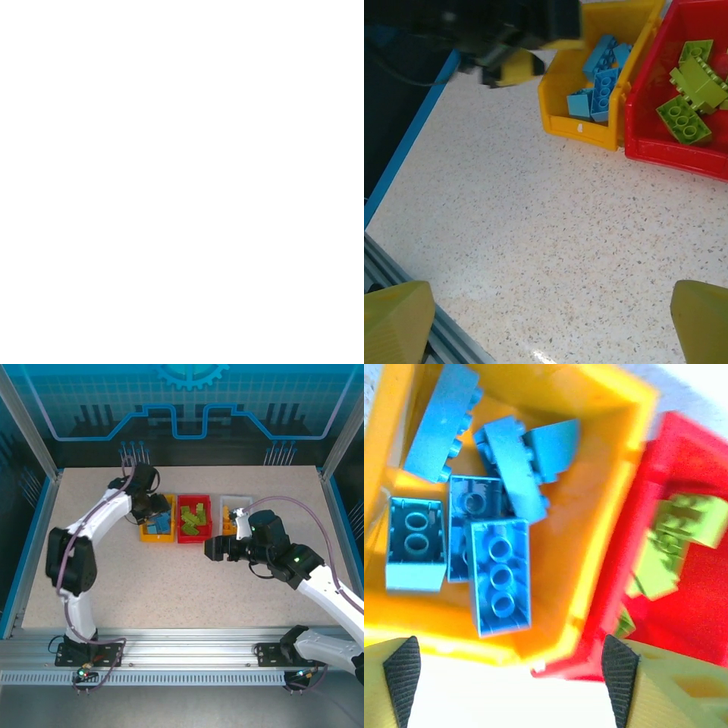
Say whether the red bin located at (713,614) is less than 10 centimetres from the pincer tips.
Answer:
nope
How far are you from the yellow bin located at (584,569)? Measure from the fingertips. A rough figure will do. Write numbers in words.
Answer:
seven centimetres
